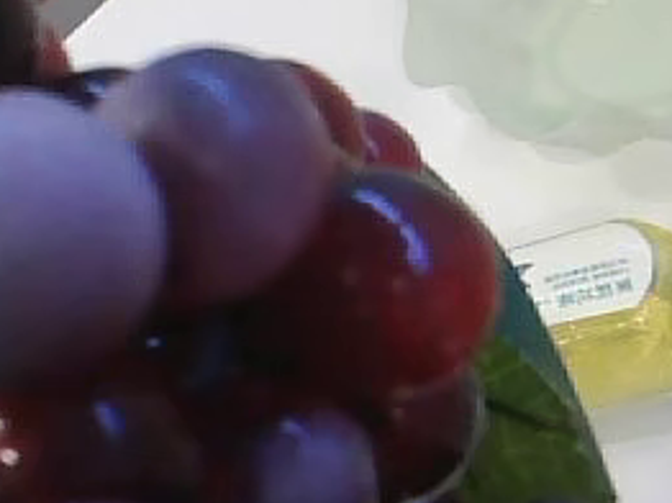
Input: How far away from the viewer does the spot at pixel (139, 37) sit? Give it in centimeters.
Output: That's 82.5 centimeters.
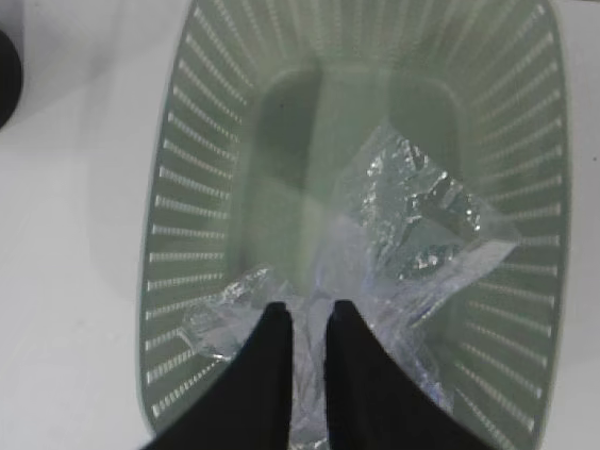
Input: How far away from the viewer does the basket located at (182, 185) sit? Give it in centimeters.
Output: That's 23.7 centimeters.
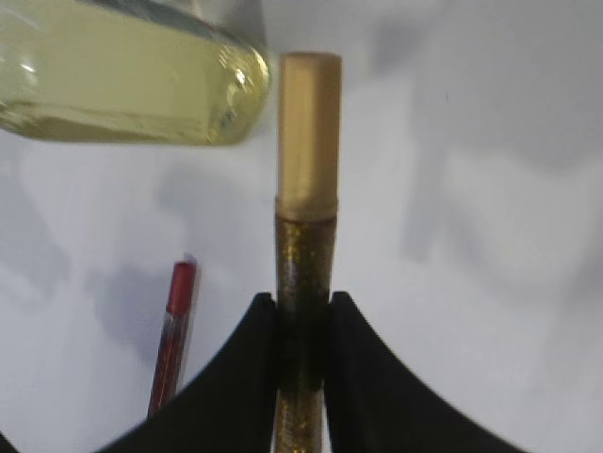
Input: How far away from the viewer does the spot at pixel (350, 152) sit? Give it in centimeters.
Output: That's 25.3 centimeters.
